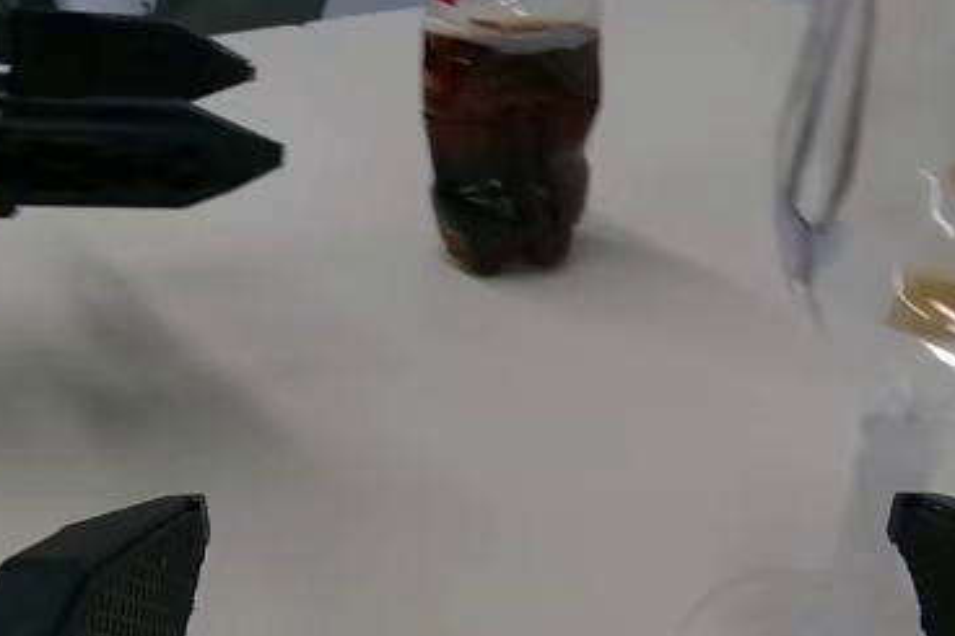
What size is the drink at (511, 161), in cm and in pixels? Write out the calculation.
Physical size ≈ 8.9 cm
Opposite edges: (511, 24), (511, 260)
Size in the image = 260 - 24 = 236 px
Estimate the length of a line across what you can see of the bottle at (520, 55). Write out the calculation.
Physical size ≈ 6.5 cm
Opposite edges: (424, 55), (598, 55)
Size in the image = 598 - 424 = 174 px
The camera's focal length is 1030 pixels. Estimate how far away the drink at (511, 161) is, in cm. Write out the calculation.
Depth = focal length * physical size / size in the image = 1030 * 8.9 / 236 = 38.8 cm
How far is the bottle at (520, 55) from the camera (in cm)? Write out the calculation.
Depth = focal length * physical size / size in the image = 1030 * 6.5 / 174 = 38.5 cm
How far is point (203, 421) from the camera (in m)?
0.323
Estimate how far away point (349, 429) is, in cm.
32.2
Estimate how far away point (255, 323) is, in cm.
37.7
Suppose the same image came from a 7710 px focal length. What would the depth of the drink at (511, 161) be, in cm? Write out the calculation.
Depth = focal length * physical size / size in the image = 7710 * 8.9 / 236 = 290.8 cm
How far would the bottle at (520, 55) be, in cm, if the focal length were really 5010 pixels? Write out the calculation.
Depth = focal length * physical size / size in the image = 5010 * 6.5 / 174 = 187.2 cm
